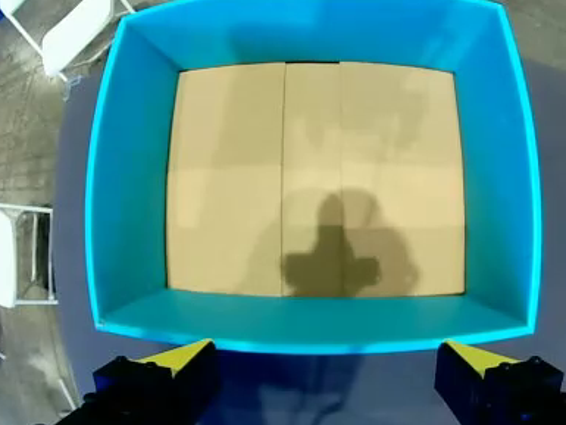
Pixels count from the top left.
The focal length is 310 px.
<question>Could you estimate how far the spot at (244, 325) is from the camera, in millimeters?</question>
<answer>241</answer>
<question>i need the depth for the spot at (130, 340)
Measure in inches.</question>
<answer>14.6</answer>
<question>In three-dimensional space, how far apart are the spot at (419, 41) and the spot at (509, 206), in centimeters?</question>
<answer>20.1</answer>
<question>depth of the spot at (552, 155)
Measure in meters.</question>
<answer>0.300</answer>
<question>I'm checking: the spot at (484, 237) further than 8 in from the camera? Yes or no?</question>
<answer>Yes.</answer>
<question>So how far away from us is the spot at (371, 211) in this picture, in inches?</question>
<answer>13.0</answer>
